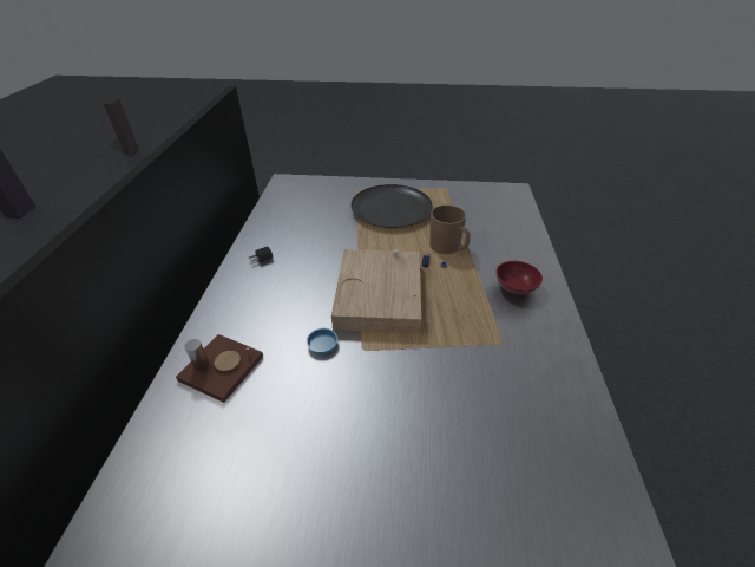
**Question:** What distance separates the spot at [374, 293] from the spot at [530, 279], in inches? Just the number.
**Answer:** 12.9

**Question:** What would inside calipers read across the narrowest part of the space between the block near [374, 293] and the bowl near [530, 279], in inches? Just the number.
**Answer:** 6.0

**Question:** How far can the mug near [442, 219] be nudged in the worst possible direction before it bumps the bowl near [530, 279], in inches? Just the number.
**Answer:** 3.2

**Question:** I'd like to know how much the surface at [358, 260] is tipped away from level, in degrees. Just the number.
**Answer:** 0

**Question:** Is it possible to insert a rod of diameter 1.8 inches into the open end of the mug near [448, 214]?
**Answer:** yes

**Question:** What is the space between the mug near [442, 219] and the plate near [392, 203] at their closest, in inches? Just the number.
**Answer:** 2.3

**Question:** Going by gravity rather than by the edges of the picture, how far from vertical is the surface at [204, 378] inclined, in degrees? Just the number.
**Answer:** 90

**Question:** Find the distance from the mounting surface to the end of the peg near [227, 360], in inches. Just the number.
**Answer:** 0.3

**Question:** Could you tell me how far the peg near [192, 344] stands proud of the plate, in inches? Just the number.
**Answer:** 2.0

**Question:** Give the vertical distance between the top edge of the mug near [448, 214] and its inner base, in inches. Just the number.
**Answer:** 3.2

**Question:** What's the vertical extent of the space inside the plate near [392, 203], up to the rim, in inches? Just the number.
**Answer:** 0.4

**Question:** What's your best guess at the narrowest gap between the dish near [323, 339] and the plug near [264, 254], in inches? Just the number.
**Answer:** 9.8

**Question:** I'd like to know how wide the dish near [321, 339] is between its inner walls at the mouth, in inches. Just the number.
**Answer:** 2.0

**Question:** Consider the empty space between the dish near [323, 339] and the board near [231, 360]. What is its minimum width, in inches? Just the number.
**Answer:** 2.9

